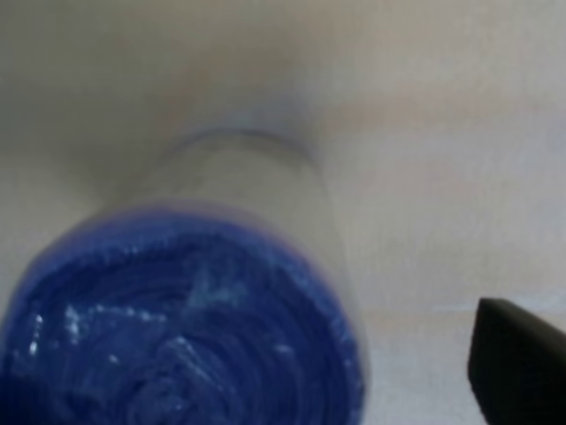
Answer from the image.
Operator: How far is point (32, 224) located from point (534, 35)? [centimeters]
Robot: 20.6
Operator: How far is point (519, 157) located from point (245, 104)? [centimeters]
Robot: 10.6
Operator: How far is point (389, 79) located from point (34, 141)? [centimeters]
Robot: 13.9
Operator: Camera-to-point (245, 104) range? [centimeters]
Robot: 20.7
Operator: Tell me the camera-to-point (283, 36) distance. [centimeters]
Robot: 19.9
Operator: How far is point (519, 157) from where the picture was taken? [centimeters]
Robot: 20.8
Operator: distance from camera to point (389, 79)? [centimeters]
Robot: 20.2
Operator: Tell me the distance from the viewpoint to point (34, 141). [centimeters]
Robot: 21.4
